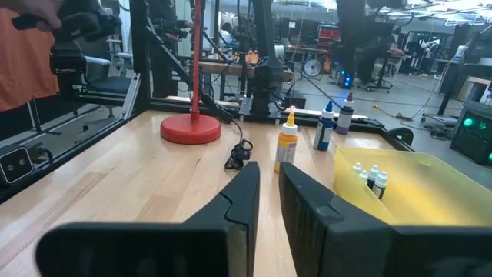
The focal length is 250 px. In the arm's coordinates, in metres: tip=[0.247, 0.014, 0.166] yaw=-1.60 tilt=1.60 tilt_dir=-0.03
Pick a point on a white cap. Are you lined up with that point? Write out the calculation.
White cap: pixel (381, 181)
Where the gripper would land if lowered vertically: below the image
Offset right in the image ≈ 0.231 m
Offset up in the image ≈ 0.274 m
Image right, in the arm's axes = (cos(yaw), sin(yaw)) = (cos(-1.60), sin(-1.60)) = (-0.029, -1.000)
Image up, in the arm's axes = (-sin(yaw), cos(yaw)) = (1.000, -0.029)
Move = offset right · image right + offset up · image up = 0.231 · (-0.029, -1.000) + 0.274 · (1.000, -0.029) = (0.267, -0.239) m
Goal = tip + move = (0.247, 0.014) + (0.267, -0.239) = (0.514, -0.225) m
Length of the move = √(0.267² + (-0.239)²) = 0.358 m
Lined up (within 0.02 m)? 0.358 ≥ 0.02, so no
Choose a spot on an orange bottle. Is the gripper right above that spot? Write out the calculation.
Orange bottle: pixel (287, 137)
Where the gripper would land if lowered vertically: below the image
Offset right in the image ≈ 0.073 m
Offset up in the image ≈ 0.329 m
Image right, in the arm's axes = (cos(yaw), sin(yaw)) = (cos(-1.60), sin(-1.60)) = (-0.029, -1.000)
Image up, in the arm's axes = (-sin(yaw), cos(yaw)) = (1.000, -0.029)
Move = offset right · image right + offset up · image up = 0.073 · (-0.029, -1.000) + 0.329 · (1.000, -0.029) = (0.327, -0.083) m
Goal = tip + move = (0.247, 0.014) + (0.327, -0.083) = (0.574, -0.069) m
Length of the move = √(0.327² + (-0.083)²) = 0.337 m
Lined up (within 0.02 m)? 0.337 ≥ 0.02, so no
